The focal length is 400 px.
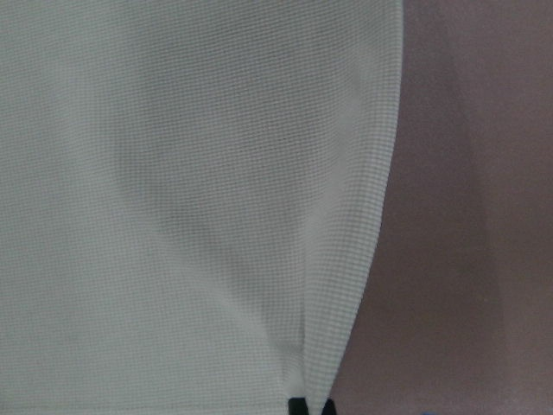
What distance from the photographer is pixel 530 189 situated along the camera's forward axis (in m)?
0.180

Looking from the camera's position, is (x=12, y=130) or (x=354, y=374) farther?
(x=12, y=130)

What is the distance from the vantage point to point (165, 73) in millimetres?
206

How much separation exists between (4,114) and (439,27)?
232 mm

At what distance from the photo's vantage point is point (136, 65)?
20.8 centimetres

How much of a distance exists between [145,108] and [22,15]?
0.090 m

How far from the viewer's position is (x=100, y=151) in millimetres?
210

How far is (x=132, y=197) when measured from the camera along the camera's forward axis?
20.8cm

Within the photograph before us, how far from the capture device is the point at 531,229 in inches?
7.11

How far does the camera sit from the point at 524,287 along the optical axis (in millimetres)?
182

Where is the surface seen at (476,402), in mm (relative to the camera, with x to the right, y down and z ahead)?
(94, 92, 187)

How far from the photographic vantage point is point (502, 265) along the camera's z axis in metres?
0.183

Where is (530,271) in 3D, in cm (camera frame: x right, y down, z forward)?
(11.5, 3.0, 18.1)

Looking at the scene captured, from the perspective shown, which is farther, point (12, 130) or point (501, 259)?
point (12, 130)

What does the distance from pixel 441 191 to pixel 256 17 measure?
4.87 inches

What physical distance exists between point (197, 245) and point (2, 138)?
0.424 ft

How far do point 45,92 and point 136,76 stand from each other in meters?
0.054

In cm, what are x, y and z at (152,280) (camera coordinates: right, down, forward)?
(-6.6, 3.9, 21.0)

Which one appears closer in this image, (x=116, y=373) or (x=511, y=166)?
(x=511, y=166)

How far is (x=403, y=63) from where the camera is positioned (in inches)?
7.36

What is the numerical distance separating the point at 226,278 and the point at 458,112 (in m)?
0.135
